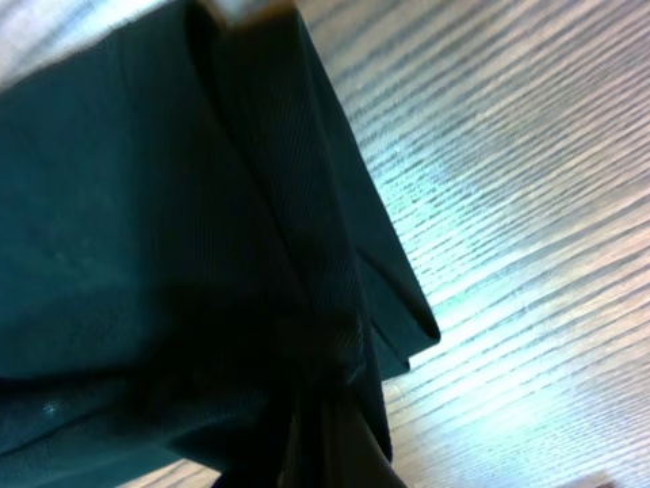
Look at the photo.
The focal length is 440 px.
Input: How far from the camera would you say the spot at x=607, y=185 is?
Output: About 141 millimetres from the camera.
Input: How far into the scene is the spot at x=490, y=241, counting from the camera?
Output: Close to 149 millimetres.
Input: How far into the scene is the spot at x=209, y=426, counting from the camera?
Output: The spot at x=209, y=426 sits about 173 millimetres away.
Input: How much distance separates the camera from the spot at x=588, y=331?
Output: Looks like 179 millimetres.
Input: The spot at x=578, y=176 vs the spot at x=144, y=92: is the first one farther from the camera? (yes/no)
Output: Yes.
Input: Give the 3D distance separating the spot at x=490, y=241 and the spot at x=578, y=176.
Output: Approximately 33 millimetres.
Input: What's the straight distance from the spot at x=144, y=92 over to the spot at x=607, y=185?
Output: Roughly 140 millimetres.
Input: From the camera, how far is the spot at x=527, y=118?
Output: The depth is 126 millimetres.
